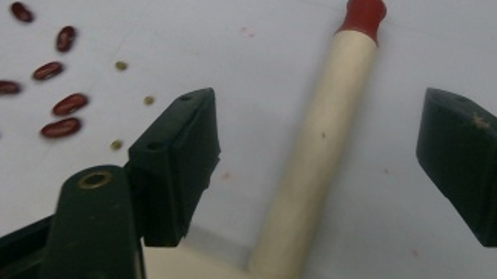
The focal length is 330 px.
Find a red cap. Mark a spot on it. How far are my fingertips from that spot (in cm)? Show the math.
Where the fingertips would meet: at (318, 120), depth ~ 11.2 cm
Red cap: at (365, 6), depth ~ 17.9 cm
Forward = object depth - fingertip depth = 17.9 - 11.2 = 6.7 cm
Right of the fingertips ~ 3.1 cm
Down from the fingertips ~ -5.7 cm
Distance = sqrt(forward**2 + right**2 + down**2) = sqrt(6.7**2 + 3.1**2 + (-5.7)**2) = 9.3 cm
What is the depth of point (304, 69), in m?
0.174
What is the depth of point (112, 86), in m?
0.168
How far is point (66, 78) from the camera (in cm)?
16.9
